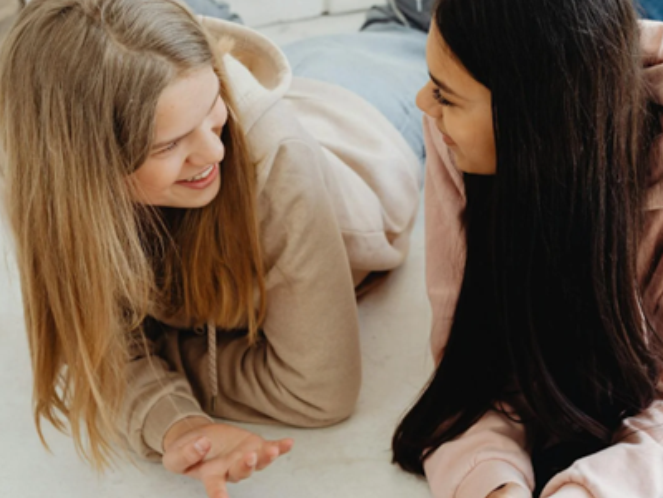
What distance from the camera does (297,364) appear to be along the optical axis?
118cm

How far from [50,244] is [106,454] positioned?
0.25 metres

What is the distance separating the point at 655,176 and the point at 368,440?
0.39m

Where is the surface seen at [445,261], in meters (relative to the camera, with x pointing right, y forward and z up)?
(0.11, 1.16, -0.01)

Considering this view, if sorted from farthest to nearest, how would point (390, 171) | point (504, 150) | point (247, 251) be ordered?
point (390, 171), point (247, 251), point (504, 150)

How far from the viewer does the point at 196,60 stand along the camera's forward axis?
1018mm

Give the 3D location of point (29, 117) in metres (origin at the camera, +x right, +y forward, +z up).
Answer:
(-0.24, 1.01, 0.11)

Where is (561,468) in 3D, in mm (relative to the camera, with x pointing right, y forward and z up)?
(203, 1079, -195)

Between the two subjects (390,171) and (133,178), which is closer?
(133,178)

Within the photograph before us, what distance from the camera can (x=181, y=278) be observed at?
3.81ft

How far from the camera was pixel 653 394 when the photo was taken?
1076 millimetres

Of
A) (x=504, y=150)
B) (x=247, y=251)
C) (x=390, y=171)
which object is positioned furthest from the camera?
(x=390, y=171)

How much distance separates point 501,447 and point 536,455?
6cm

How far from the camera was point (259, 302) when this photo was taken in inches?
46.2

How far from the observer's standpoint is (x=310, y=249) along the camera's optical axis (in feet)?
3.77

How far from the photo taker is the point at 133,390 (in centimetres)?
117

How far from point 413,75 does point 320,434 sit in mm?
522

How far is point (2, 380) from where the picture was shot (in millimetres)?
1344

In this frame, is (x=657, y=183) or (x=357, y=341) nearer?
(x=657, y=183)

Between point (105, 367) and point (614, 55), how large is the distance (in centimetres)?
52

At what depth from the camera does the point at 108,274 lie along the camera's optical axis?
1040 mm

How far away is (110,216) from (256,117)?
19cm
